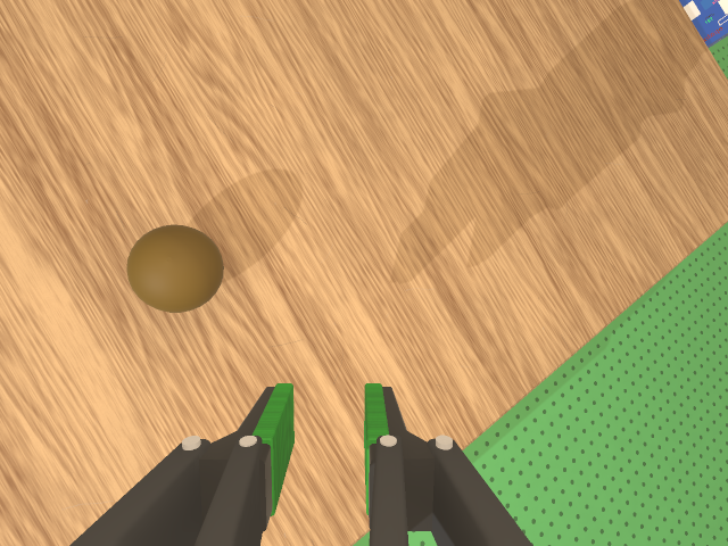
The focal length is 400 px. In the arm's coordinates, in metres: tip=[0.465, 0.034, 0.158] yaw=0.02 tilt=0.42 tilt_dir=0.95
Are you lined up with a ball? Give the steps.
Ball: at (175, 269)
Going straight down, the gripper lands at: (306, 395)
Gap right in the image ~ -0.060 m
Gap up in the image ~ 0.055 m
Image right, in the arm's axes = (cos(yaw), sin(yaw)) = (cos(0.02), sin(0.02)) = (1.000, 0.020)
Image up, in the arm's axes = (-sin(yaw), cos(yaw)) = (-0.020, 1.000)
Move = gap right * image right + gap up * image up = -0.060 * (1.000, 0.020) + 0.055 * (-0.020, 1.000) = (-0.061, 0.054) m
New position = tip + move = (0.465, 0.034) + (-0.061, 0.054) = (0.404, 0.088) m
Length of the move = sqrt((-0.061)**2 + 0.054**2) = 0.081 m
Lined up (within 0.02 m)? 0.081 >= 0.02, so no
